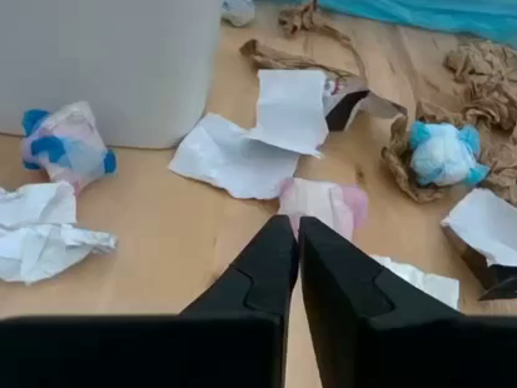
small blue wad position in the image	column 443, row 153
